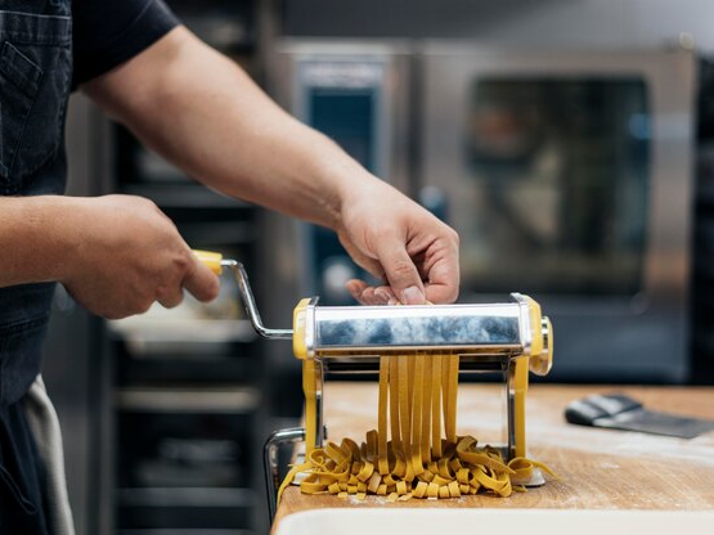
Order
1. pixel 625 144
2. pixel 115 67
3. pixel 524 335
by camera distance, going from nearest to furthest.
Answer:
pixel 524 335, pixel 115 67, pixel 625 144

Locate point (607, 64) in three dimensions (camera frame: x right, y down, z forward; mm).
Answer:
(650, -525, 2465)

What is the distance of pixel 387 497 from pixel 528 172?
175 centimetres

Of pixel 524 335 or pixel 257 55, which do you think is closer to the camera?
pixel 524 335

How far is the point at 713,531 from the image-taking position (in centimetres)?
85

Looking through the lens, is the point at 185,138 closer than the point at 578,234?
Yes

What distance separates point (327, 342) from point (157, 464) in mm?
2051

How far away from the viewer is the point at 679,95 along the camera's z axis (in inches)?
97.3

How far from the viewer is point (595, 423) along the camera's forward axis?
3.95ft

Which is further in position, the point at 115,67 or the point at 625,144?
the point at 625,144

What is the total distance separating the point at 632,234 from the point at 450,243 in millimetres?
1585

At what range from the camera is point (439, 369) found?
0.91m

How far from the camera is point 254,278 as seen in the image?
107 inches

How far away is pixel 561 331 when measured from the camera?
2506 millimetres

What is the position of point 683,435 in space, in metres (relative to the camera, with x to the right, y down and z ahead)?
(0.40, 0.20, 1.16)

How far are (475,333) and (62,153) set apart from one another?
57cm

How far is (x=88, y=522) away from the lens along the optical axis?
8.64 ft

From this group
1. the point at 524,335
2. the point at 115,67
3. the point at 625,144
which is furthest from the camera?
the point at 625,144

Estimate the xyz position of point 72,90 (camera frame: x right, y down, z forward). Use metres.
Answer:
(-0.37, -0.23, 1.22)

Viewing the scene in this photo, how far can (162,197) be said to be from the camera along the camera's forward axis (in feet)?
8.85

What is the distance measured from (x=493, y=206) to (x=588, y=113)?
346 mm

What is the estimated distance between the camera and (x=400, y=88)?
98.4 inches

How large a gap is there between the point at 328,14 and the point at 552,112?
0.88m
